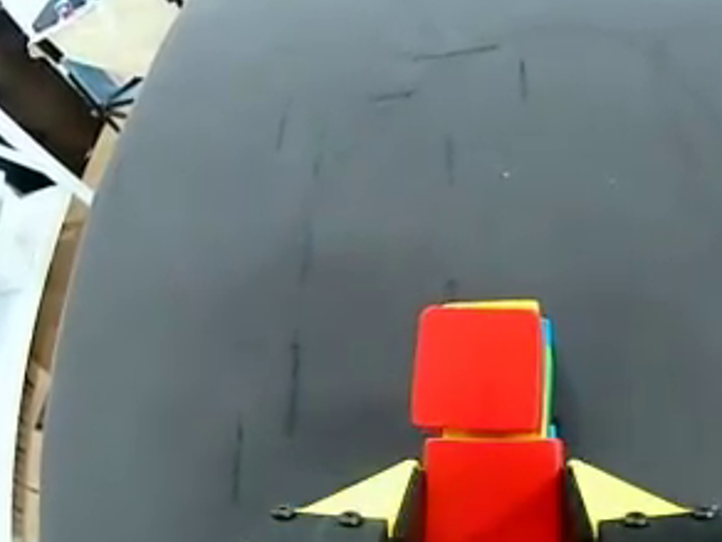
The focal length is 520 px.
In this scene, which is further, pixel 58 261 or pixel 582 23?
pixel 58 261

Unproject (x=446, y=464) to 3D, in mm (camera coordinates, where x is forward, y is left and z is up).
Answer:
(105, -17, -41)

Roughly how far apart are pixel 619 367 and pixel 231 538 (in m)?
0.216

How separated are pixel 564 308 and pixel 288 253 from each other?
0.519ft

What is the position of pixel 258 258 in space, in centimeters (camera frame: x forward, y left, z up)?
(30.9, 6.2, 0.7)

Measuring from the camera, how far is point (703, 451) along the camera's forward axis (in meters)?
0.184

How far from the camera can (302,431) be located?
0.256 metres

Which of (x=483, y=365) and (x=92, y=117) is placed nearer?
(x=483, y=365)

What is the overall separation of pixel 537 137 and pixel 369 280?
0.125 m

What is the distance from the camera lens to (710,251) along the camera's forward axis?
21.7cm

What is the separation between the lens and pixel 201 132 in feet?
1.247

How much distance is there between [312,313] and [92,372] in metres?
0.176

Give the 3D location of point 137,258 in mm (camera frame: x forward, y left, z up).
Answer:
(349, 162, 8)

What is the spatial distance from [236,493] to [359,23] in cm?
33.4

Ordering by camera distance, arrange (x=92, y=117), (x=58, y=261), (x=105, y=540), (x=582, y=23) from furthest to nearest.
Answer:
1. (x=92, y=117)
2. (x=58, y=261)
3. (x=582, y=23)
4. (x=105, y=540)

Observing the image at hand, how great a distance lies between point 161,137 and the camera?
1.304ft

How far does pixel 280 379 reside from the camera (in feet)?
0.893

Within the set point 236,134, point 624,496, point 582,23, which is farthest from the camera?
point 236,134

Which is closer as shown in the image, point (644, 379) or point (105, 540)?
point (644, 379)

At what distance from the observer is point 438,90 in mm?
317

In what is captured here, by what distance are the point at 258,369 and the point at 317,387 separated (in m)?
0.038

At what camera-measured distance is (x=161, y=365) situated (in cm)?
30.4

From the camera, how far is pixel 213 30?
44.4cm
